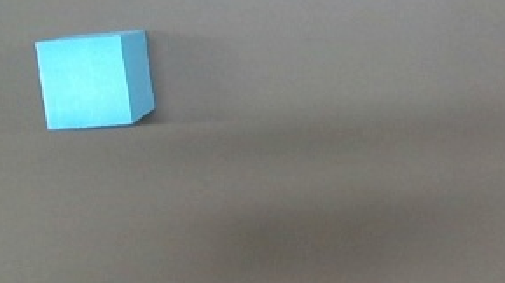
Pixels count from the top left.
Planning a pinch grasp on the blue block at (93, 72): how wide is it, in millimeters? about 75 millimetres
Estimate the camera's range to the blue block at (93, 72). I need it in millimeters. about 462 millimetres
